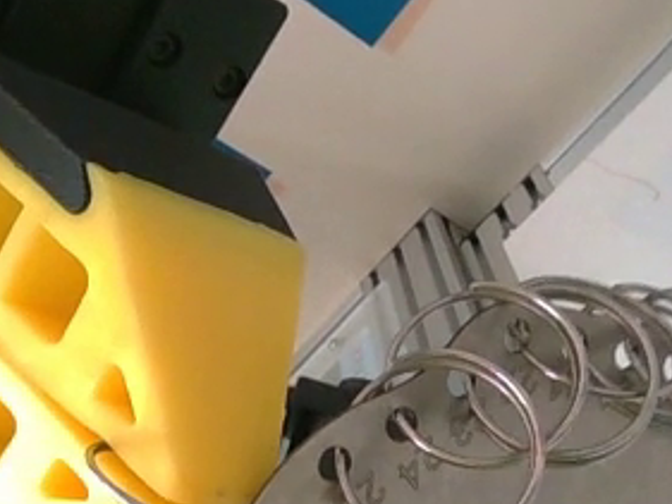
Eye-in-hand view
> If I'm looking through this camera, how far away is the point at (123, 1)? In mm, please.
roughly 151mm
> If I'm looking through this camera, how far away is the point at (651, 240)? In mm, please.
roughly 537mm
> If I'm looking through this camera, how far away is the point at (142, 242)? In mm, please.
roughly 101mm
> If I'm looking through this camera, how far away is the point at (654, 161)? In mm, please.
roughly 570mm
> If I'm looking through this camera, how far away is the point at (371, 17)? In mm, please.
roughly 661mm
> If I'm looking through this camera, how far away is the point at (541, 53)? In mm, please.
roughly 698mm
